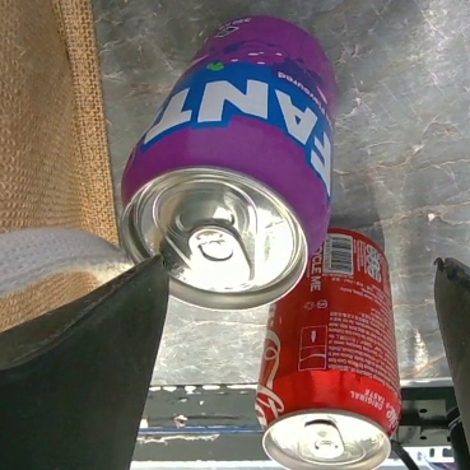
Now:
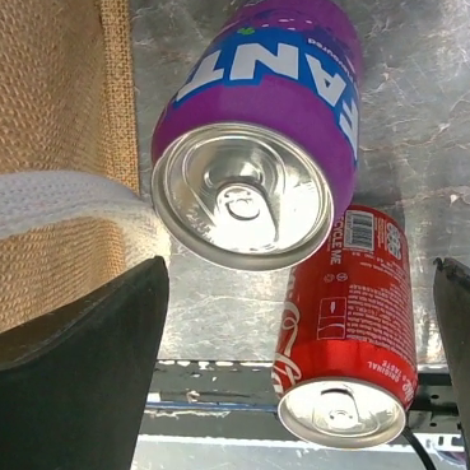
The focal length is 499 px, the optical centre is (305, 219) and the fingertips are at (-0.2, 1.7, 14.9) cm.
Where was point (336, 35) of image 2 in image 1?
[307, 65]
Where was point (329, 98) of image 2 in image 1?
[299, 136]
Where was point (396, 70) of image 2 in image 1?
[368, 95]
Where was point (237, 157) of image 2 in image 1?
[208, 200]
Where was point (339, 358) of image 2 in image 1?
[321, 390]
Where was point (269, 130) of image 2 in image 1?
[238, 174]
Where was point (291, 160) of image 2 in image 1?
[262, 201]
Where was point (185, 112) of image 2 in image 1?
[153, 156]
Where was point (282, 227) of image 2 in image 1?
[256, 266]
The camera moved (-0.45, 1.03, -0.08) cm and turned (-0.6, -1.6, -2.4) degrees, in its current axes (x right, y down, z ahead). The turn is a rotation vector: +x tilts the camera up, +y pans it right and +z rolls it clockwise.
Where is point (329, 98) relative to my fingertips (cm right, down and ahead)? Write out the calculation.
Match in image 1: (299, 136)
Lens distortion: small
Corrected for the turn = (299, 136) rotated by (0.6, 1.6, 2.4) degrees = (317, 131)
Parallax in y = 131 - 98 = 33 px
Pixels from centre = 131 - 219 = -88 px
Depth = (focal length * move down - pixels from centre * move ahead) / parallax = (499 * 1.03 - (-88) * (-0.08)) / 33 = (513.97 - 7.04) / 33 = 506.93 / 33 = 15.4 cm
Right of the camera = (x - centre x) * depth / focal length = (329 - 305) * 15.4 / 499 = 0.7 cm
Down from the camera = (y - centre y) * depth / focal length = (98 - 219) * 15.4 / 499 = -3.7 cm
From the fingertips = (right, down, depth) - fingertips = (0.7, -3.7, 15.4) - (-0.2, 1.7, 14.9) = (0.9, -5.4, 0.5) cm
Would closing now pinch that exact spot? no
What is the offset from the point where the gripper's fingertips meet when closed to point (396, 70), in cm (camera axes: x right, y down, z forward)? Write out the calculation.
Match in image 1: (368, 95)
Lens distortion: small
Corrected for the turn = (368, 95) rotated by (0.6, 1.6, 2.4) degrees = (388, 92)
Parallax in y = 92 - 70 = 22 px
Pixels from centre = 92 - 219 = -127 px
Depth = (focal length * move down - pixels from centre * move ahead) / parallax = (499 * 1.03 - (-127) * (-0.08)) / 22 = (513.97 - 10.16) / 22 = 503.81 / 22 = 22.9 cm
Right of the camera = (x - centre x) * depth / focal length = (396 - 305) * 22.9 / 499 = 4.2 cm
Down from the camera = (y - centre y) * depth / focal length = (70 - 219) * 22.9 / 499 = -6.8 cm
From the fingertips = (right, down, depth) - fingertips = (4.2, -6.8, 22.9) - (-0.2, 1.7, 14.9) = (4.4, -8.5, 8.0) cm
Would closing now pinch that exact spot? no
